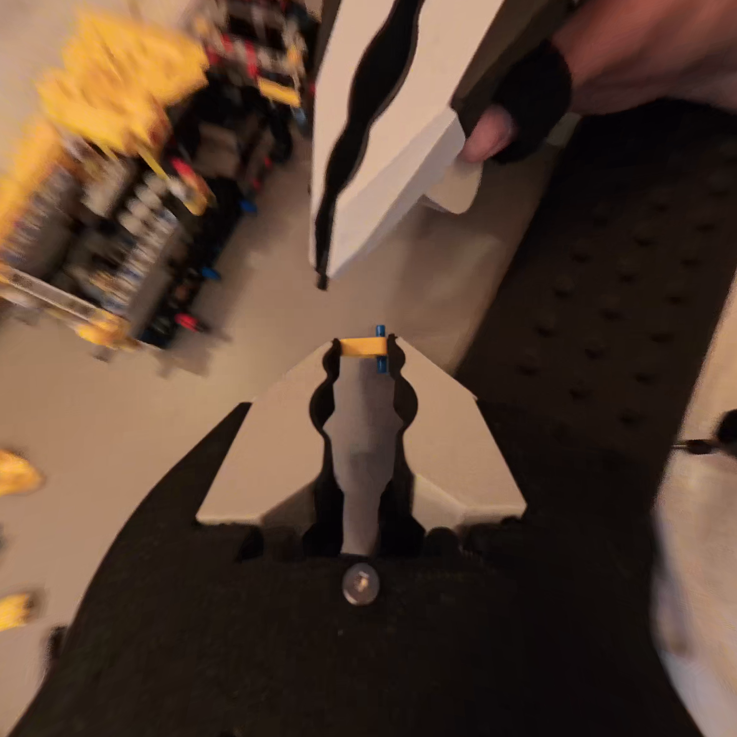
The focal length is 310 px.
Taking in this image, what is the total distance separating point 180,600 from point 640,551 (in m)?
0.165

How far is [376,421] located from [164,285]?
13.2 cm

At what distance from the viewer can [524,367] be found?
0.478ft

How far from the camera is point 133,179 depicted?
0.514 feet

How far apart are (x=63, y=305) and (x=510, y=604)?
0.667 ft

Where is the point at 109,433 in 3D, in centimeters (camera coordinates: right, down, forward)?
(-14.6, 3.7, 17.5)

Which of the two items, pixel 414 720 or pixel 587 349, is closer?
pixel 414 720

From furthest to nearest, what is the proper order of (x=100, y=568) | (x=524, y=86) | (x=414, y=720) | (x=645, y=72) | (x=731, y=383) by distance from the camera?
(x=731, y=383) > (x=645, y=72) > (x=524, y=86) > (x=100, y=568) > (x=414, y=720)

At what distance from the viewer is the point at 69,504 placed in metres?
0.169

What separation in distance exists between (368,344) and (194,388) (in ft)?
0.350

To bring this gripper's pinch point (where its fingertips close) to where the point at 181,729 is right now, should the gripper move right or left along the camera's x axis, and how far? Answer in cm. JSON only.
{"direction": "left", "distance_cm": 2.2}

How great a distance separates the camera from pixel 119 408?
6.98 inches

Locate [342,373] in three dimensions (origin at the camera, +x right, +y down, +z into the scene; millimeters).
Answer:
(-14, 3, 172)

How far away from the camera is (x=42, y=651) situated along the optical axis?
6.06 inches

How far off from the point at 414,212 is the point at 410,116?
0.099 m

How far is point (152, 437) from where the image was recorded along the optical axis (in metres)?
0.173

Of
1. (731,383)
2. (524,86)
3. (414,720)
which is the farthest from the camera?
(731,383)

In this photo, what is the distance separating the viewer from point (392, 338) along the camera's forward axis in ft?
0.443

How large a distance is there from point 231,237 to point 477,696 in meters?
0.221

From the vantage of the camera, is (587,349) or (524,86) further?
(587,349)

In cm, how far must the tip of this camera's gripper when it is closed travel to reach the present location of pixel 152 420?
13.1

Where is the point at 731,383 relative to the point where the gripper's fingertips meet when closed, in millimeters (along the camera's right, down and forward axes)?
(188, 22, 7)

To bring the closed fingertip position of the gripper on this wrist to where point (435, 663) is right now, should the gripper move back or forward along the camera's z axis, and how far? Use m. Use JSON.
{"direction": "back", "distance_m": 0.111}

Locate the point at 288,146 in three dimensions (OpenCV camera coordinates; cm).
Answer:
(-5.0, -13.9, 19.3)

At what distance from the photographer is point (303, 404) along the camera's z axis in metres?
0.093

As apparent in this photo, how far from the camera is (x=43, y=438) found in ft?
0.580

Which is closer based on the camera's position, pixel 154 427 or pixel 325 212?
pixel 325 212
